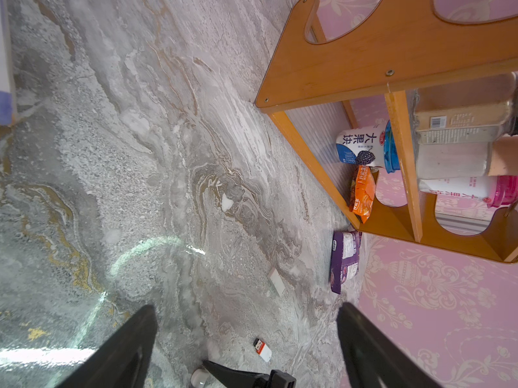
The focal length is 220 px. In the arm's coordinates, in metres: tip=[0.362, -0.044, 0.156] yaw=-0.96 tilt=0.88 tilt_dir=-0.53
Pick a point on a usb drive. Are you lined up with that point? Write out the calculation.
Usb drive: at (263, 350)
Going straight down, the gripper lands at: (126, 236)
Error right in the image ≈ 0.181 m
Error up in the image ≈ -0.222 m
Image right, in the arm's axes = (cos(yaw), sin(yaw)) = (cos(-0.96), sin(-0.96)) = (0.574, -0.819)
Image up, in the arm's axes = (-sin(yaw), cos(yaw)) = (0.819, 0.574)
Move = error right × image right + error up × image up = 0.181 × (0.574, -0.819) + (-0.222) × (0.819, 0.574) = (-0.078, -0.276) m
Goal = tip + move = (0.362, -0.044) + (-0.078, -0.276) = (0.284, -0.320) m
Length of the move = √((-0.078)² + (-0.276)²) = 0.287 m
Lined up (within 0.02 m)? 0.287 ≥ 0.02, so no
